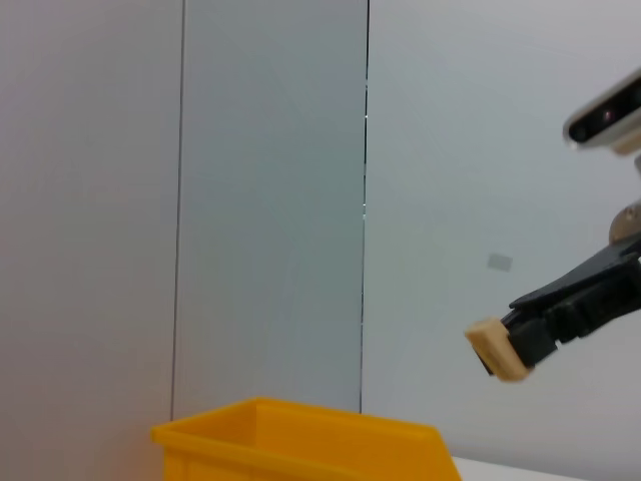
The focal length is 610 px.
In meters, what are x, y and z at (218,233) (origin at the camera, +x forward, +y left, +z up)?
(0.611, 0.095, 0.009)

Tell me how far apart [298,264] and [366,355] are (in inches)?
9.26

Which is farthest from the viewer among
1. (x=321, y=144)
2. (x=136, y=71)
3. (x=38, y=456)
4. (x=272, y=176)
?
(x=321, y=144)

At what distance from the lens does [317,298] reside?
0.80m

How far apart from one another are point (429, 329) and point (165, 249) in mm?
457

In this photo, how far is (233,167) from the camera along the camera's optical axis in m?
0.63

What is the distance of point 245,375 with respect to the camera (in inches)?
25.70

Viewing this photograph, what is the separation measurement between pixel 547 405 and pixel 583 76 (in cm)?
43.0

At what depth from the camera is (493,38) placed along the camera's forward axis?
849mm

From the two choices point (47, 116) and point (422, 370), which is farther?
point (422, 370)

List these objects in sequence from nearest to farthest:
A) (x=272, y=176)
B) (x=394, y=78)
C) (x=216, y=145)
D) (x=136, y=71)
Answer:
(x=136, y=71)
(x=216, y=145)
(x=272, y=176)
(x=394, y=78)

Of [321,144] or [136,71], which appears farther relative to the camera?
[321,144]

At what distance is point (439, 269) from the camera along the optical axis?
0.87m

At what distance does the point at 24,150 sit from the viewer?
42.7cm

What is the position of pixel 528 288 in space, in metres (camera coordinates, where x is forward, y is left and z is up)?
(0.816, -0.285, -0.060)

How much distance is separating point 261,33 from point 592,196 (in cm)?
46.2

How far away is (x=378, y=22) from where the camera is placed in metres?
0.92

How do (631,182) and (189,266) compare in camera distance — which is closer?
(189,266)

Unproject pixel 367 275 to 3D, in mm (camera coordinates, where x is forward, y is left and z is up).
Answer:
(913, -80, -48)

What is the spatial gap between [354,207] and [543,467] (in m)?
0.43

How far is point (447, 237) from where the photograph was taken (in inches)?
34.05

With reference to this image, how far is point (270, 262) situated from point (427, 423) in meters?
0.36

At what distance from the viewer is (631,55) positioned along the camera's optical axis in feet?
2.54
